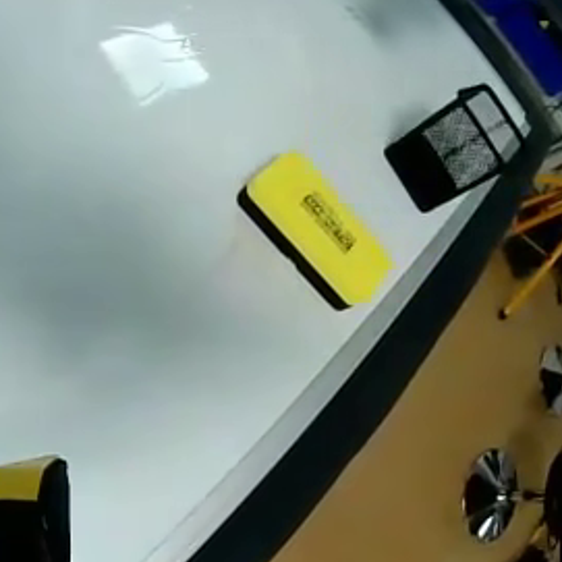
Q1. Guess the length of the eraser at pixel 316,229.
A1. 113 millimetres

